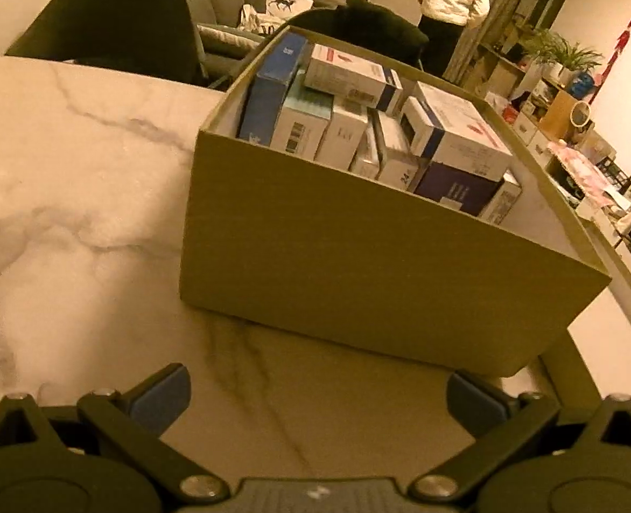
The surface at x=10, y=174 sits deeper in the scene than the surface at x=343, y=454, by 2.1 inches.
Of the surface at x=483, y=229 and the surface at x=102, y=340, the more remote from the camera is the surface at x=102, y=340.
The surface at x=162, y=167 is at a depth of 11.4 inches.
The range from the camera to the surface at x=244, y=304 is 7.9 inches.
